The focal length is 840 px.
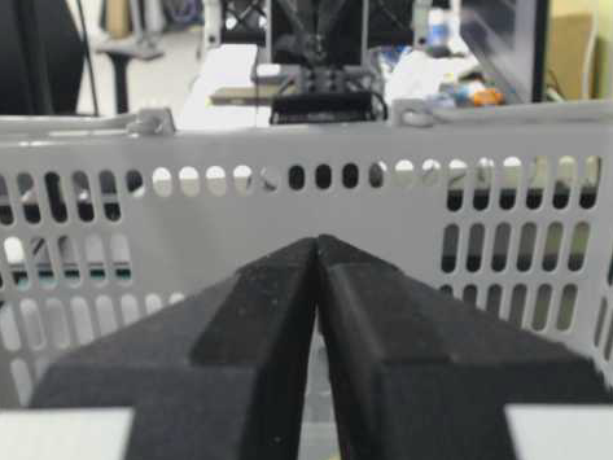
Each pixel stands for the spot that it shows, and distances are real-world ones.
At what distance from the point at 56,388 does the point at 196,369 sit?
0.045 ft

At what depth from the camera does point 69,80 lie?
4.858 ft

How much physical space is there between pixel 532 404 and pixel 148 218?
0.363m

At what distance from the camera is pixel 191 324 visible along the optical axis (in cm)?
10.0

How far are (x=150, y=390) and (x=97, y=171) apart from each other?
13.88 inches

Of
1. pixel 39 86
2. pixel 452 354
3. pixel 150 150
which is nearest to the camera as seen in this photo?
pixel 452 354

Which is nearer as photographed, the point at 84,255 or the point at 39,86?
the point at 84,255

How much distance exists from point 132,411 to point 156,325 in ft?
0.068

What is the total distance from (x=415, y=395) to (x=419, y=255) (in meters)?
0.364

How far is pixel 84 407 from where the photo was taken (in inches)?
3.15

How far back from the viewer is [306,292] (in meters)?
0.134

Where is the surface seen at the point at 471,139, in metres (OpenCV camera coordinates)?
(0.082, -0.045, 0.419)

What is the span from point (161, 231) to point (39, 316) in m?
0.081

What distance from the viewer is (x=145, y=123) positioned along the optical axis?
409mm

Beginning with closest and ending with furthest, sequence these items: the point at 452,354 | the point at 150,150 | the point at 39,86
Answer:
1. the point at 452,354
2. the point at 150,150
3. the point at 39,86

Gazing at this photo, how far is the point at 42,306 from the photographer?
17.34 inches

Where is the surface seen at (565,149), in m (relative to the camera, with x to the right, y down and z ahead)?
(0.130, -0.040, 0.424)

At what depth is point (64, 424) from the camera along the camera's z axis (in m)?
0.078

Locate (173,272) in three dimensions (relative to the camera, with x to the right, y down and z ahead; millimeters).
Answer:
(-70, 22, 442)

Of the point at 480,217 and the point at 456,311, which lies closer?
the point at 456,311

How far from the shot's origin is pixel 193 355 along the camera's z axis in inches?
3.54

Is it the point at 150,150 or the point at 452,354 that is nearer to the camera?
the point at 452,354

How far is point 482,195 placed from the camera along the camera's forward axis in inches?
16.93
